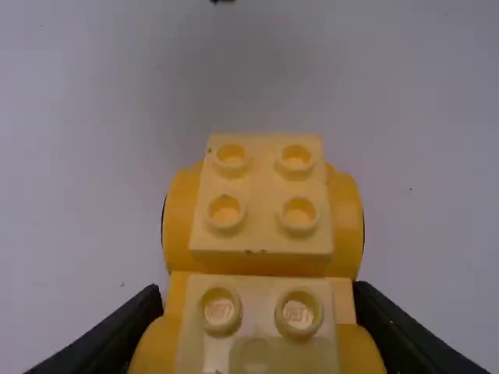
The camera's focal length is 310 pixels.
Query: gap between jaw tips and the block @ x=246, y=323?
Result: 0.036m
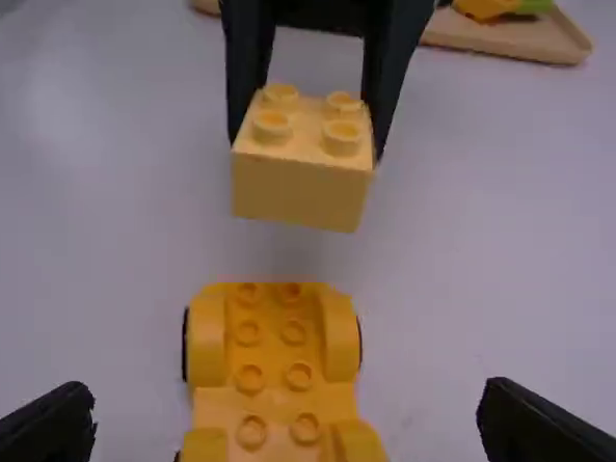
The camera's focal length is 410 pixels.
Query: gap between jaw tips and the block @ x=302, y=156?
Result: 0.056m
